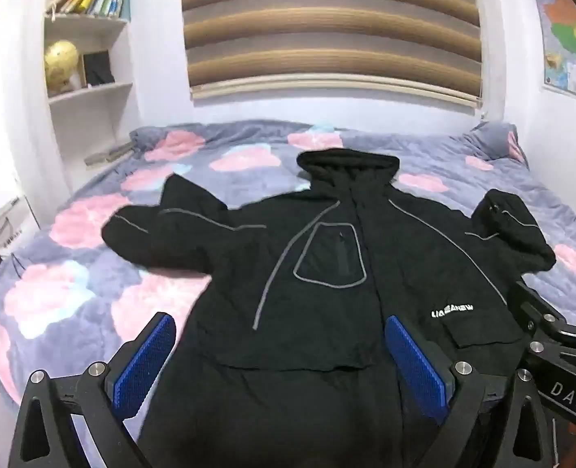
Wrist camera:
Q1. Tell me the distance from the camera to the point at <441, 372>. Report lengths in cm.
A1. 6.2

Q2. I'm trying to figure out how much farther back the point at <158, 241> is than the point at <158, 384>. Any idea, in cm?
A2. 16.2

Q3. Which one is closer to the lens, the point at <242, 92> or the point at <212, 386>, in this image?
A3. point at <212, 386>

Q4. Is the point at <372, 412> more remote from the camera than the point at <402, 129>? True or false?
A4. false

